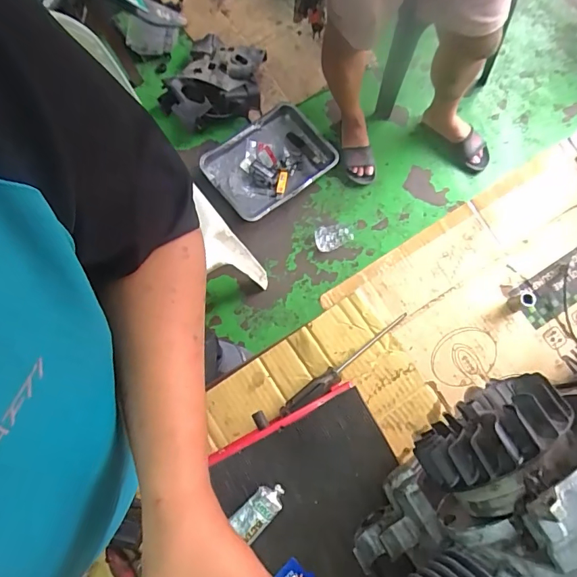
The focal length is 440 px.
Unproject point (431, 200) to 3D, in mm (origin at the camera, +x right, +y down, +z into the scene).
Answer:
(497, -306, 1526)

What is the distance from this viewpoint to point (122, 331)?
31.9 cm

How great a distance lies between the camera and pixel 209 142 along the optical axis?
5.336 ft

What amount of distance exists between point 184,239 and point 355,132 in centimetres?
128.6

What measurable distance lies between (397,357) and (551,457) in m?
0.346

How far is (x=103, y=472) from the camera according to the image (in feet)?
1.062

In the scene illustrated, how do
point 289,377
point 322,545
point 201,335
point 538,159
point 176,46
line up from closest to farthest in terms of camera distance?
point 201,335 → point 322,545 → point 289,377 → point 538,159 → point 176,46

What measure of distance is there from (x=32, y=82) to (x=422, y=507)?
1.442ft

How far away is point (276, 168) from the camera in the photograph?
151.8 cm

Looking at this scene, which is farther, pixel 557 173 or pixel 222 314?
pixel 222 314

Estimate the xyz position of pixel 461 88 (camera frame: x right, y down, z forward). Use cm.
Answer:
(50.8, -58.5, 128.6)

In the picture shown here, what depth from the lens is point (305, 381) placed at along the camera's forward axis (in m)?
0.665

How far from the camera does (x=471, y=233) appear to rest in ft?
2.319

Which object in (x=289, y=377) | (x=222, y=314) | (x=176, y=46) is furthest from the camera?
(x=176, y=46)

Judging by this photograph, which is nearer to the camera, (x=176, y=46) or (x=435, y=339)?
(x=435, y=339)

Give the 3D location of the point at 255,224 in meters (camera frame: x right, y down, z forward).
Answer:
(-0.110, -0.210, 1.445)

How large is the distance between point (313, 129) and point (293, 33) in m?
0.479

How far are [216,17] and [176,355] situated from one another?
1.823 meters

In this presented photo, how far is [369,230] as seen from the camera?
1463 mm

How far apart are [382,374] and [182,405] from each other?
40.9 centimetres

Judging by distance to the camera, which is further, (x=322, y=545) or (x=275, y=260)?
(x=275, y=260)

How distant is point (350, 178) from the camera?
4.996 ft

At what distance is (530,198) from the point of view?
728 millimetres
